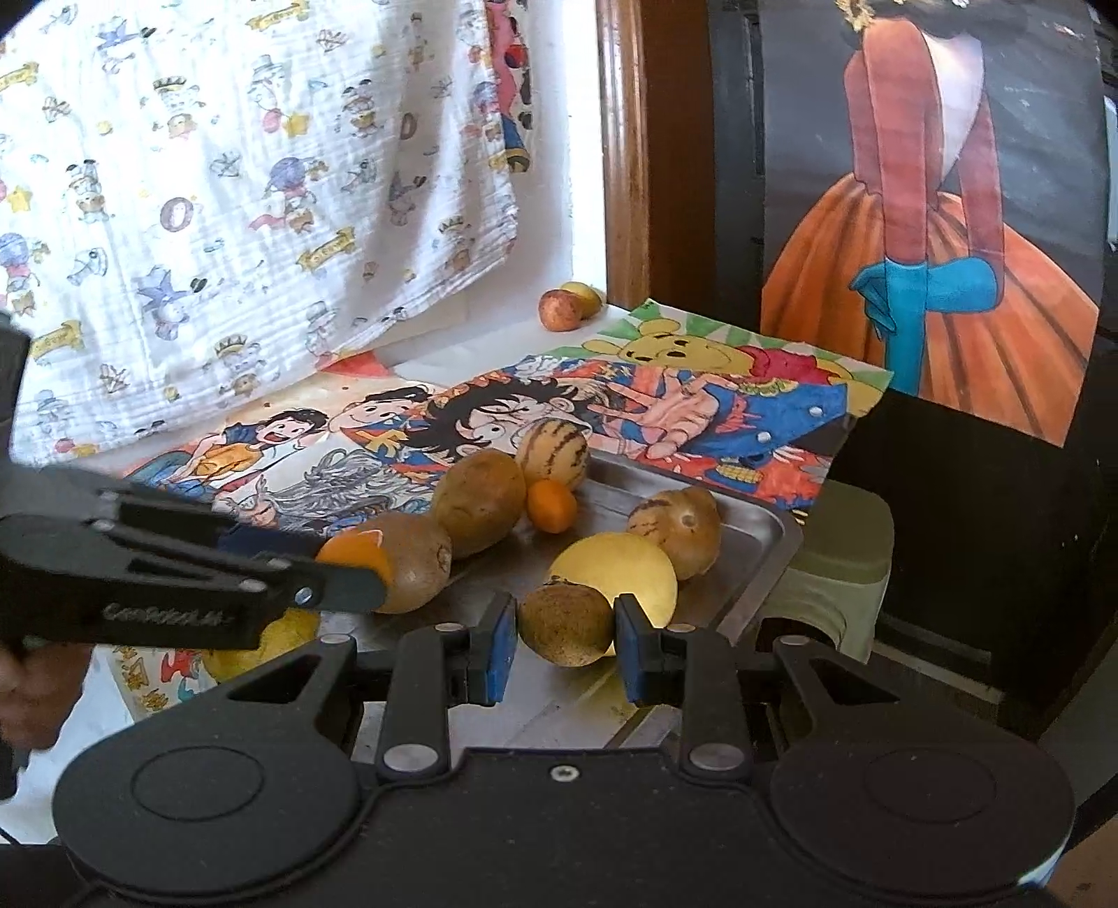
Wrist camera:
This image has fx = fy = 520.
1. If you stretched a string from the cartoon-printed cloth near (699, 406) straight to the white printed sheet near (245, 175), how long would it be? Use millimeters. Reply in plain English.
Straight-line distance, the cartoon-printed cloth to the white printed sheet: 478 mm.
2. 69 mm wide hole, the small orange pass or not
Yes
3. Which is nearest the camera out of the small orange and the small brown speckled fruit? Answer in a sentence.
Of the small orange and the small brown speckled fruit, the camera is closer to the small brown speckled fruit.
